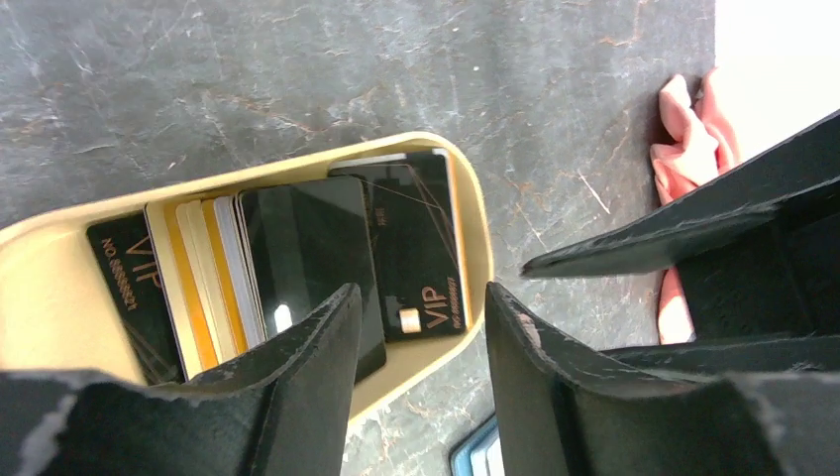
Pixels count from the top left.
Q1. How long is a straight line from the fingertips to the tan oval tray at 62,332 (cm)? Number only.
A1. 11.5

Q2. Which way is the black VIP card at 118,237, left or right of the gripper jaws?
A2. left

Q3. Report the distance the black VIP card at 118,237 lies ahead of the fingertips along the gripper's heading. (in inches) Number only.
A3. 0.3

